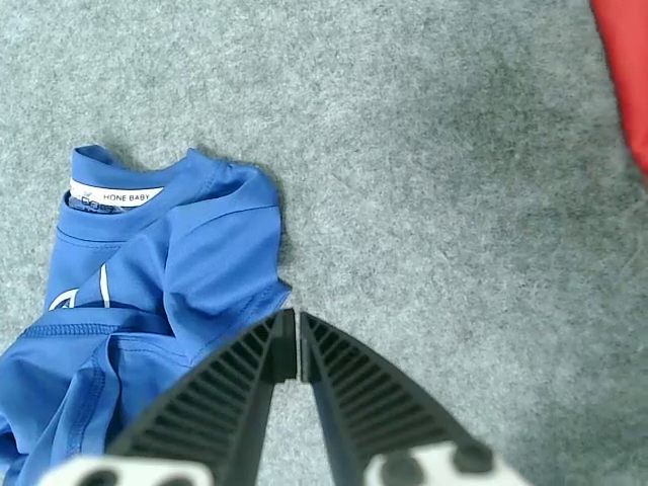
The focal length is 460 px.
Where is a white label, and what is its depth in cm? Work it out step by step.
Pixel: (127, 197)
Edge pixels: (70, 190), (152, 198)
Apparent span = sqrt((152 - 70)^2 + (198 - 190)^2) = 82 px
Real span ≈ 5.0 cm
Depth = focal length * real span / apparent span = 460 * 5.0 / 82 = 28.0 cm
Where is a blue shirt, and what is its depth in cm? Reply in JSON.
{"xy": [158, 278], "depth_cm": 28.1}
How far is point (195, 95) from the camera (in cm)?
29.3
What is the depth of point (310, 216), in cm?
27.6
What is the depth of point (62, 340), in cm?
27.6
